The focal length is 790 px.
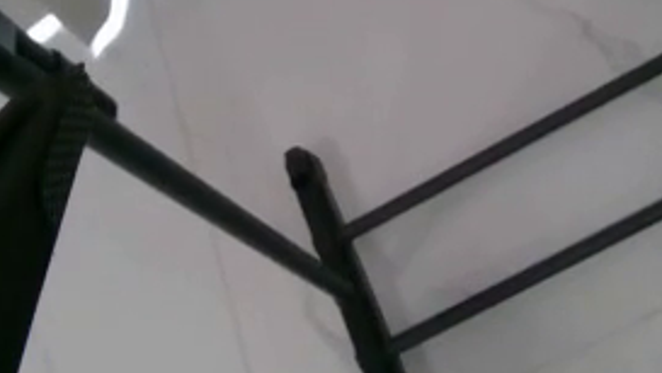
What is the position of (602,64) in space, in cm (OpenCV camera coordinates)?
(30.7, -13.9, 88.2)

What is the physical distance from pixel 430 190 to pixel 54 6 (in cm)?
63.1

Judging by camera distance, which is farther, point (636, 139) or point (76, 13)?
point (76, 13)

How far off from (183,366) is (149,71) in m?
0.439

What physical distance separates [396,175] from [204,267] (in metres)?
0.267

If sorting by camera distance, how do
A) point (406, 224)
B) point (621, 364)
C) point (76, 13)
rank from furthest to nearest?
point (76, 13) > point (406, 224) > point (621, 364)

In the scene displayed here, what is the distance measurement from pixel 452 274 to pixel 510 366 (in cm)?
11.4

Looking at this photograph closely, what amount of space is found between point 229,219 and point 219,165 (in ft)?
1.355

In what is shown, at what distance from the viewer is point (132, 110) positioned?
113.2 centimetres

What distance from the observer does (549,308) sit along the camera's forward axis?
815 millimetres

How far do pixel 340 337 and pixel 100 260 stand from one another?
369mm

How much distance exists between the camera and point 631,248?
0.802m

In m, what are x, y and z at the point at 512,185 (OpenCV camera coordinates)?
(0.201, -0.003, 0.876)

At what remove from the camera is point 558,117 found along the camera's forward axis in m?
0.880

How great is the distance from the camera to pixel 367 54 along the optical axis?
1.013 m

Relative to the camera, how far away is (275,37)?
1084 mm

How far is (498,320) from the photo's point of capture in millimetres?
830

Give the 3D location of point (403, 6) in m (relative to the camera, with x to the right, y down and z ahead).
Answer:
(0.096, -0.237, 1.017)

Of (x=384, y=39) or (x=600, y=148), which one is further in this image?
(x=384, y=39)

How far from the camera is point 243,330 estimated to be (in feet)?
3.099

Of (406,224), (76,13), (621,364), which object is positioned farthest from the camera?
(76,13)

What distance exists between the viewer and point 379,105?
98.1 cm

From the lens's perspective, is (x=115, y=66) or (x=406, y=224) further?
(x=115, y=66)
